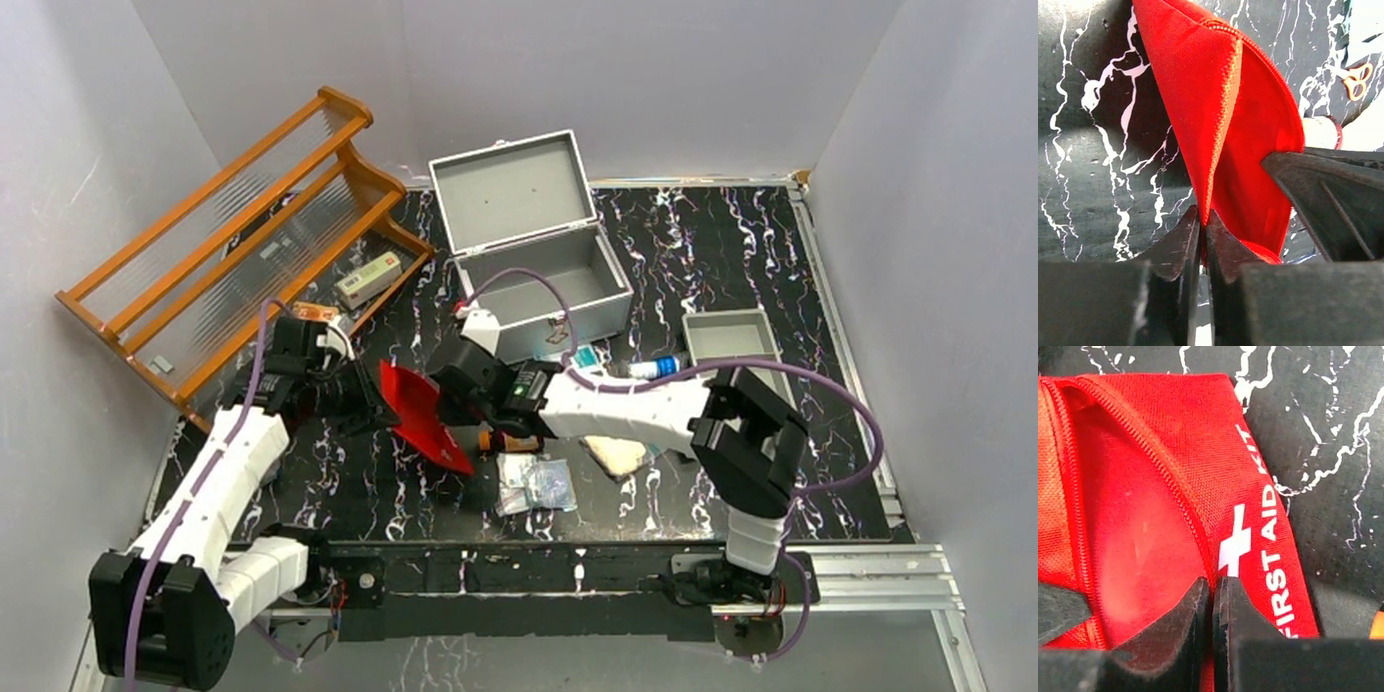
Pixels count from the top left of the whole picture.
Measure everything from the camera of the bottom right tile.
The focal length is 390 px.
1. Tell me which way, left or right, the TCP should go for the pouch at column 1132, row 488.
Looks like left.
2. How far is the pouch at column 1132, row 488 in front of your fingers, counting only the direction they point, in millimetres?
The pouch at column 1132, row 488 is 32 mm ahead.
